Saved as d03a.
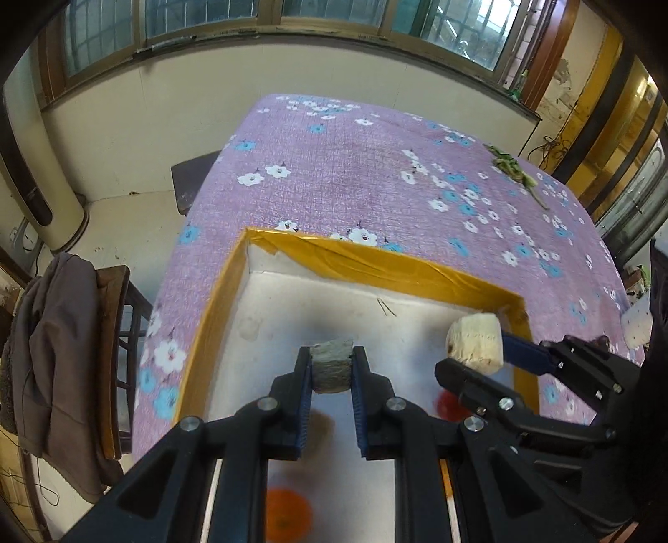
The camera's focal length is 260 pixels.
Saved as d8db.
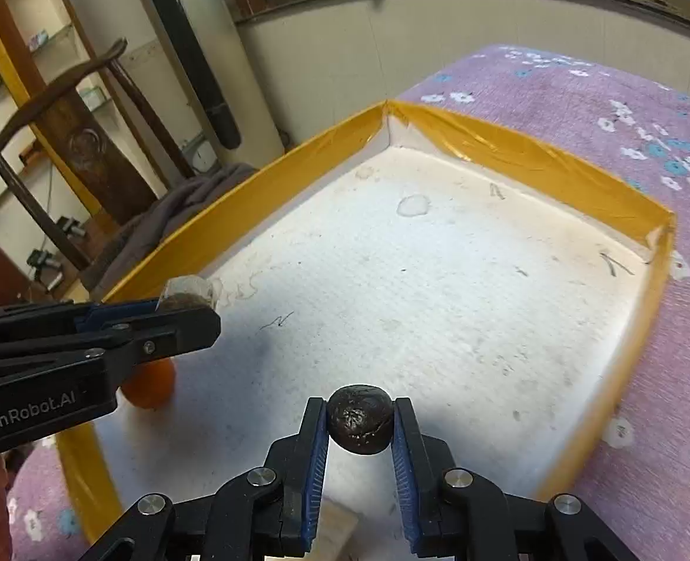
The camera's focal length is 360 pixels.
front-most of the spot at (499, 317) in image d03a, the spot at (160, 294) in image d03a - the spot at (160, 294) in image d03a
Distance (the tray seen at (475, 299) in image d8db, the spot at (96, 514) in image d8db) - 21.9 cm
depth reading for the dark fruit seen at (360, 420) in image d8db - 10.5 cm
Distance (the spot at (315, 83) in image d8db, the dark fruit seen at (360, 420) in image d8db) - 179.6 cm
